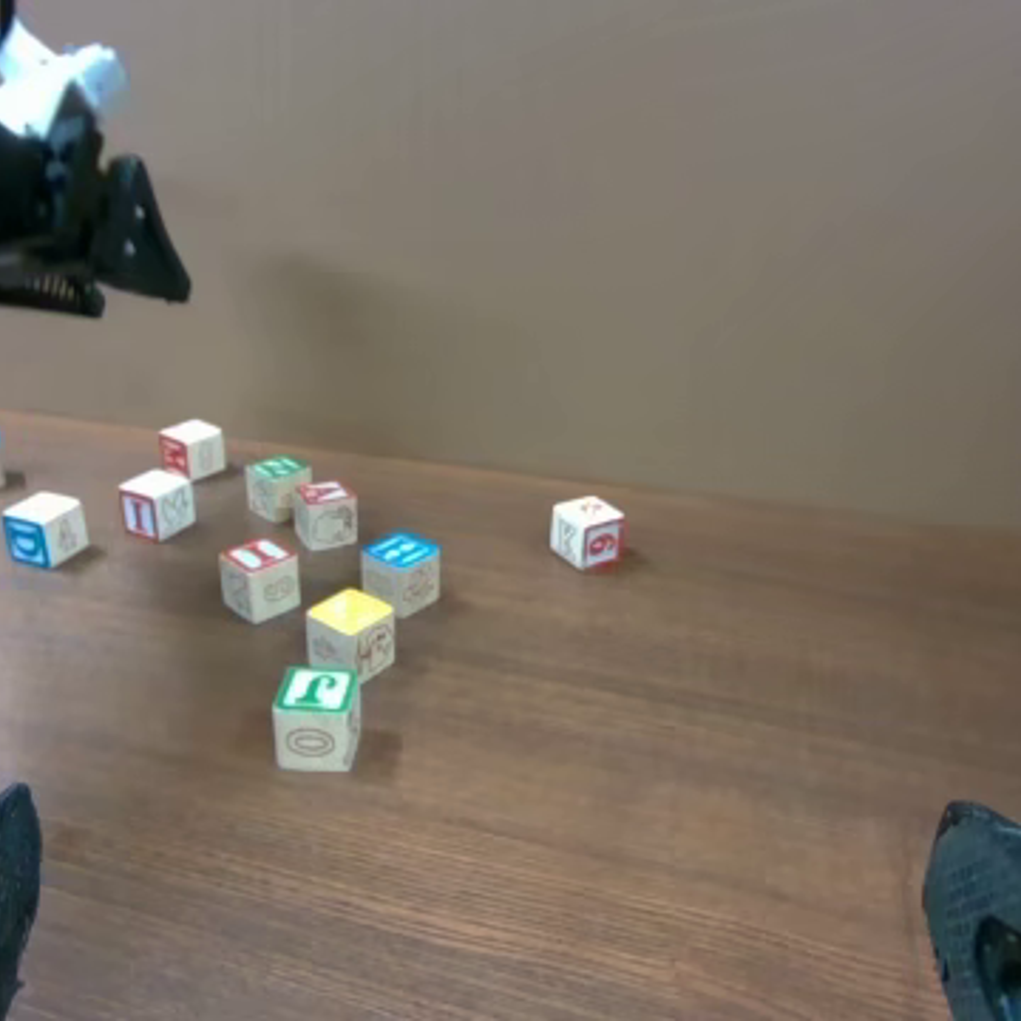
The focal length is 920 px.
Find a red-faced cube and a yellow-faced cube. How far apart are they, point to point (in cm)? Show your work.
Red-faced cube: at (157, 494), depth ≈ 53.0 cm
Yellow-faced cube: at (353, 619), depth ≈ 41.6 cm
Difference across the image ≈ 14.2 cm
Depth difference = 53.0 − 41.6 = 11.4 cm
Distance = √(difference across the image² + depth difference²) = √(14.2² + 11.4²) = 18.2 cm
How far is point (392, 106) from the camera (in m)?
0.56
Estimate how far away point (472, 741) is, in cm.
38.6
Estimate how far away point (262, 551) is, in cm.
46.6
